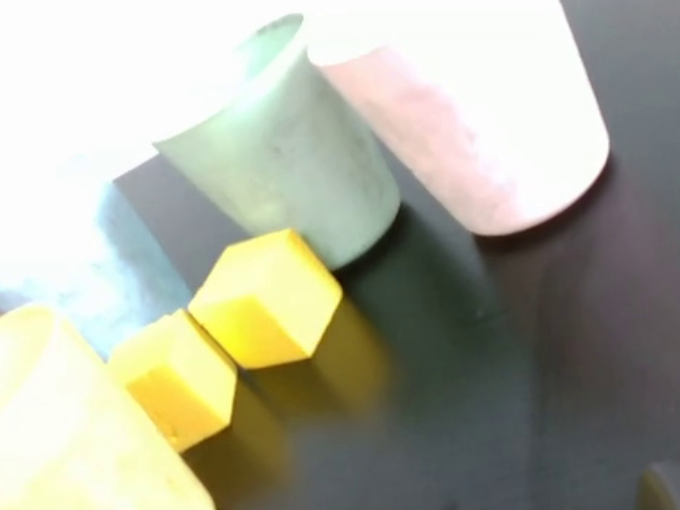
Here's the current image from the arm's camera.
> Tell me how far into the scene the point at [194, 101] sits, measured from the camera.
about 35.7 cm
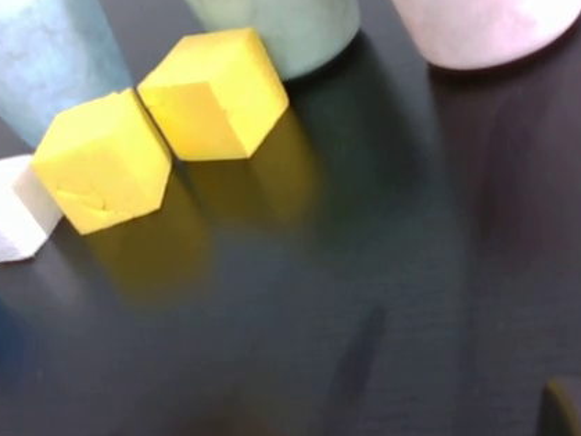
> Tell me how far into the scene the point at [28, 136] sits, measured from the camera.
about 36.8 cm
